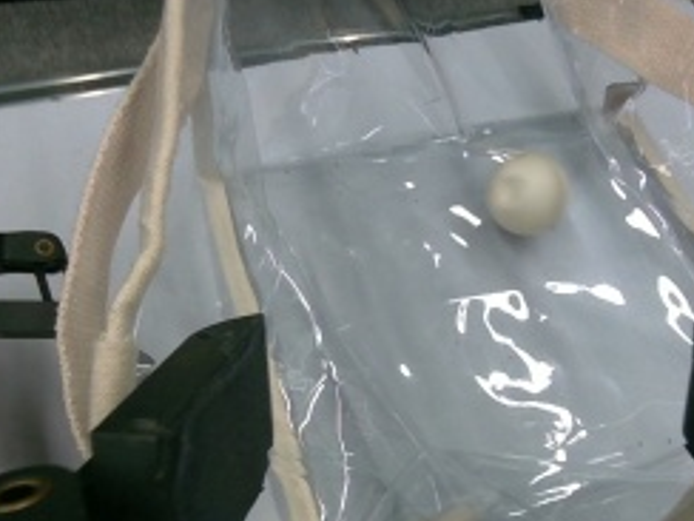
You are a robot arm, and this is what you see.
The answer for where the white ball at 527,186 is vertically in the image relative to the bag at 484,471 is up.
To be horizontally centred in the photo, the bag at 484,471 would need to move left.
